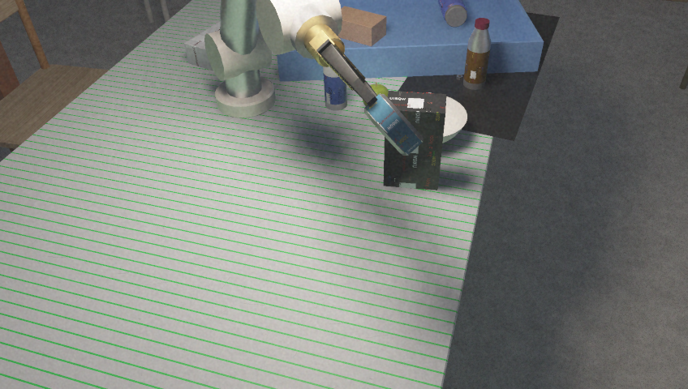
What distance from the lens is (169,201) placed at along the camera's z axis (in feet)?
3.501

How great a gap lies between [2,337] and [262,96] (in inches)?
26.21

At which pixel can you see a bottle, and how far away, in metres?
(477, 55), 1.265 metres

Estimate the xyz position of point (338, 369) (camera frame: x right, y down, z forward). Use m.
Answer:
(-0.007, 0.237, 0.800)

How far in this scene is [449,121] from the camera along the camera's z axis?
1.202m

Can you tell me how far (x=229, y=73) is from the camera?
1190 millimetres

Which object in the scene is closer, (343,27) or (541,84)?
(343,27)

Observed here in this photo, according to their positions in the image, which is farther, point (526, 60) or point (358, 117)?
point (526, 60)

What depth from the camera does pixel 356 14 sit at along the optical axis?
150.1 centimetres

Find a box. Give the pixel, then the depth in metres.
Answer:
[362, 26], 1.459 metres

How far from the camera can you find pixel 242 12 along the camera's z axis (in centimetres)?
107.6

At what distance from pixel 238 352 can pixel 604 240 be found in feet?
5.063

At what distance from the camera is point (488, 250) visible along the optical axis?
1.957 meters

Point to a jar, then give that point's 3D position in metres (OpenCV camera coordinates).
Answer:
(453, 12), at (0.282, -0.467, 1.514)

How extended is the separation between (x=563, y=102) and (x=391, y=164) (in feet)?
6.010

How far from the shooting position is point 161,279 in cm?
92.8

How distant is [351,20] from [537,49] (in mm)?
455

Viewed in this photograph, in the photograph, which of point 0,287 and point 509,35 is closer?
point 0,287

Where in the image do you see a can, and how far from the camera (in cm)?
(393,125), 73.5 cm

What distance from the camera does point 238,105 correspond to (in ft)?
4.067

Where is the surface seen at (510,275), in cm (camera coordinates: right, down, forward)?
(53.0, 25.7, 187.6)
